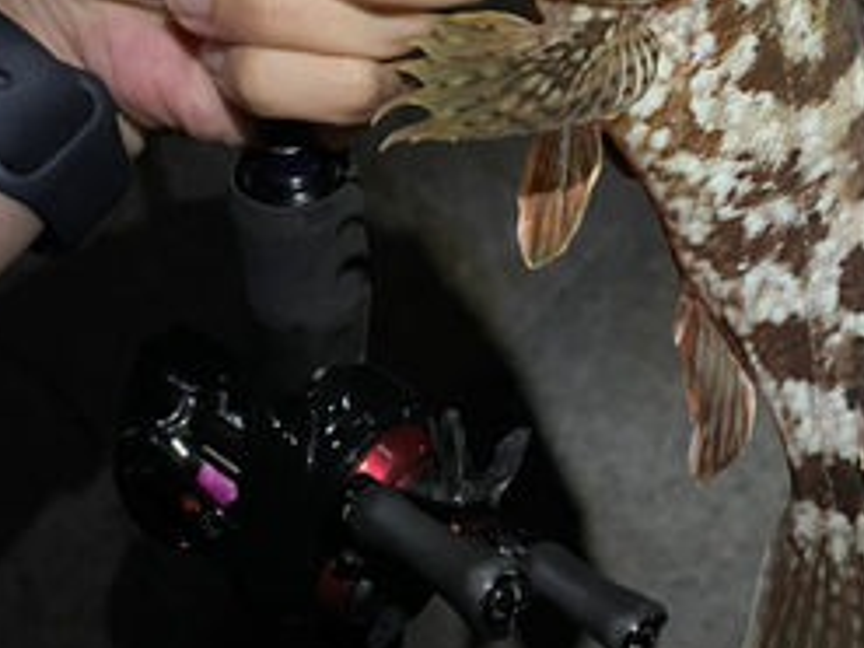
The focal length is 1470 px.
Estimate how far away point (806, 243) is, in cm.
26.3
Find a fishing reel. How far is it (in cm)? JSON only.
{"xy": [348, 502], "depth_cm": 25.0}
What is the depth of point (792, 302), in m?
0.266
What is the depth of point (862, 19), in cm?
25.5
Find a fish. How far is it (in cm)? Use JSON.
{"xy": [708, 110], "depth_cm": 25.8}
